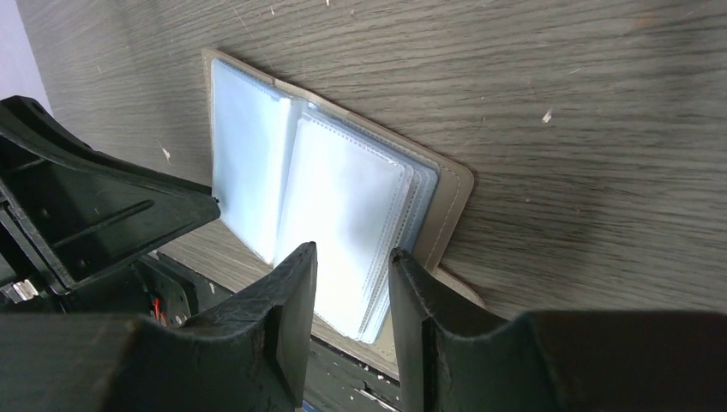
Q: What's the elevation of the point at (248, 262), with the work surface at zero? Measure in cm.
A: approximately 0.0 centimetres
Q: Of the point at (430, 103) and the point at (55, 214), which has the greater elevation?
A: the point at (55, 214)
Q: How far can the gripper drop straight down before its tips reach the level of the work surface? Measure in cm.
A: approximately 1.9 centimetres
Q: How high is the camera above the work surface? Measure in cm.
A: approximately 11.8 centimetres
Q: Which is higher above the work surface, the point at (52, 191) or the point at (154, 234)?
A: the point at (52, 191)
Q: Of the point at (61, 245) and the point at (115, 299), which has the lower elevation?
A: the point at (115, 299)
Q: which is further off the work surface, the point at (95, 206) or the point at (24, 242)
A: the point at (24, 242)
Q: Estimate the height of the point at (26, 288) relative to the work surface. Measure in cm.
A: approximately 10.7 centimetres
